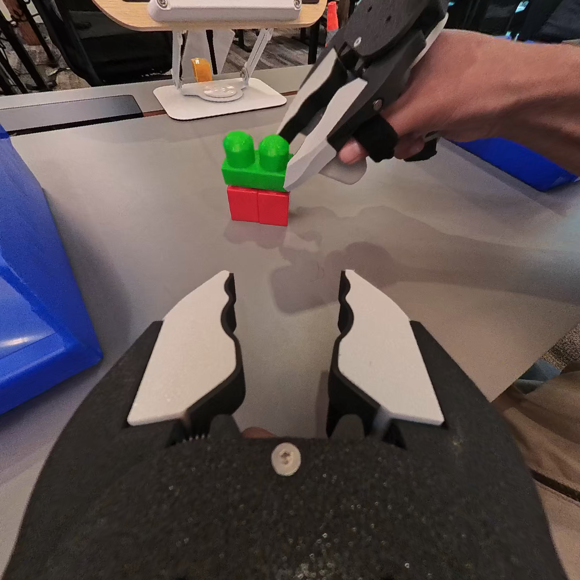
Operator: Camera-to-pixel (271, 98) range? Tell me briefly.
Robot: Depth: 47.9 cm.
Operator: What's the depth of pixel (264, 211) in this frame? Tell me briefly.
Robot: It's roughly 25.7 cm from the lens.
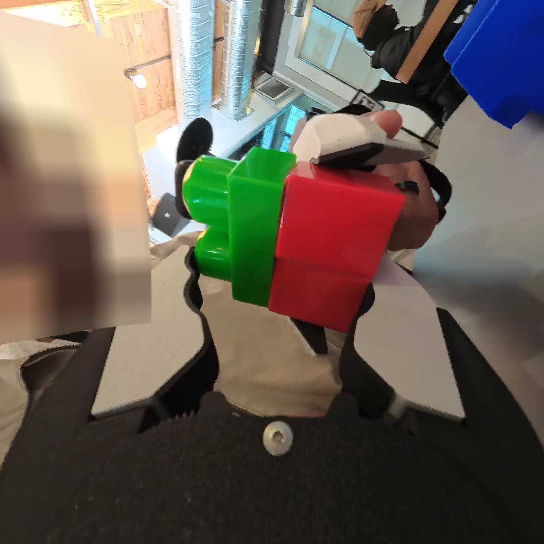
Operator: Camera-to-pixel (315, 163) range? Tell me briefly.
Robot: Depth: 9.4 cm.
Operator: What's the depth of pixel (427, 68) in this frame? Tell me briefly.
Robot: It's roughly 149.2 cm from the lens.
